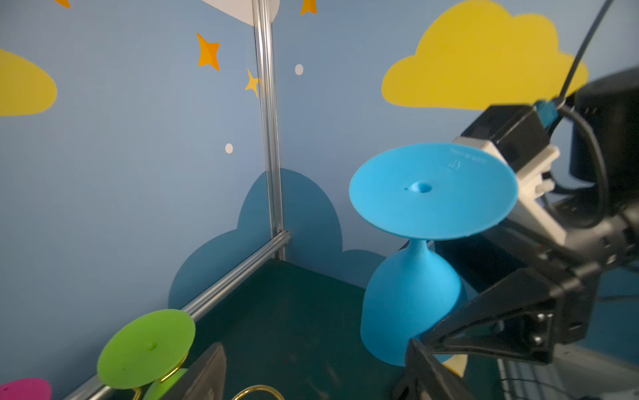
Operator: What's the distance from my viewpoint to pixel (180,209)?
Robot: 511mm.
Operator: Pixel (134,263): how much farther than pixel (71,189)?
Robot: 102mm.
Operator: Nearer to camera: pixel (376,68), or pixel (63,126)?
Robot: Pixel (63,126).
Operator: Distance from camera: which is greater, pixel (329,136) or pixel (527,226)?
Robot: Pixel (329,136).
